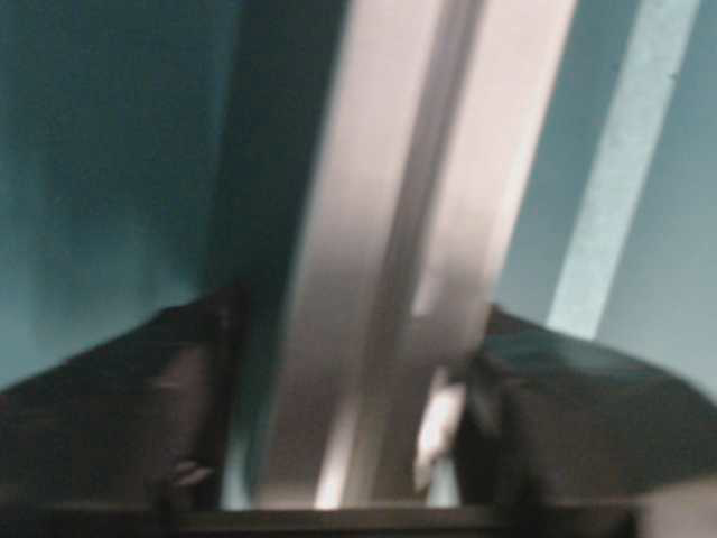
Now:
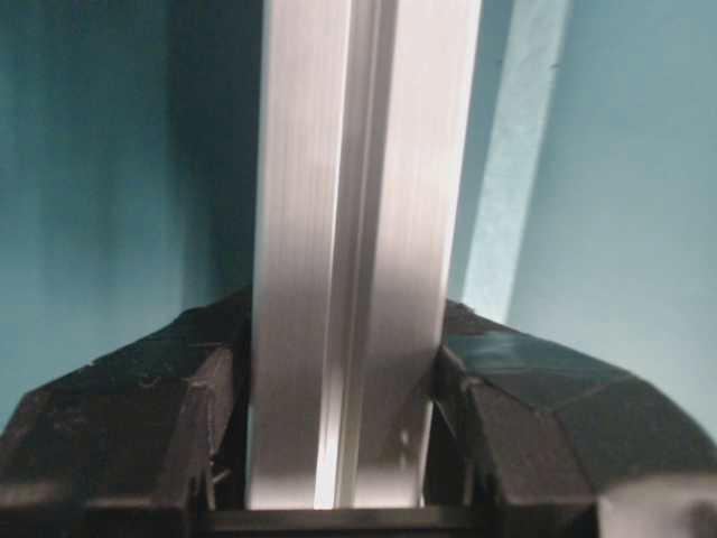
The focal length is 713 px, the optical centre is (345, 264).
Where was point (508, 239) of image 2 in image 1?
[604, 256]
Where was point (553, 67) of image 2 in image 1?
[671, 78]
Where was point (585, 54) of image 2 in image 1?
[707, 64]
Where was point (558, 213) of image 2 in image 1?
[660, 232]
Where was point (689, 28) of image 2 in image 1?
out of view
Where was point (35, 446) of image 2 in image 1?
on the gripper
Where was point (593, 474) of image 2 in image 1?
on the gripper
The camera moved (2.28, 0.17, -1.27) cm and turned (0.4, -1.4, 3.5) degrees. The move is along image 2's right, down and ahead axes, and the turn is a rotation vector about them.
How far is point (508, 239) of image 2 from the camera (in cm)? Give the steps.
In image 1: (604, 256)
Lens distortion: small
Without the rotation = (604, 256) rotated by (-0.4, 1.4, -3.5) degrees = (623, 244)
Shift in x = 623 - 508 = 115 px
Pixels from centre = 623 - 345 = 278 px
Depth = (focal length * move right - pixels from centre * move ahead) / shift = (713 * 2.28 - 278 * (-1.27)) / 115 = (1625.64 - (-353.06)) / 115 = 1978.7 / 115 = 17.2 cm
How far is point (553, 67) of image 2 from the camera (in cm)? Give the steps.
In image 1: (671, 78)
Lens distortion: small
Without the rotation = (671, 78) rotated by (-0.4, 1.4, -3.5) degrees = (680, 61)
Shift in x = 680 - 553 = 127 px
Pixels from centre = 680 - 345 = 335 px
Depth = (focal length * move right - pixels from centre * move ahead) / shift = (713 * 2.28 - 335 * (-1.27)) / 127 = (1625.64 - (-425.45)) / 127 = 2051.09 / 127 = 16.2 cm
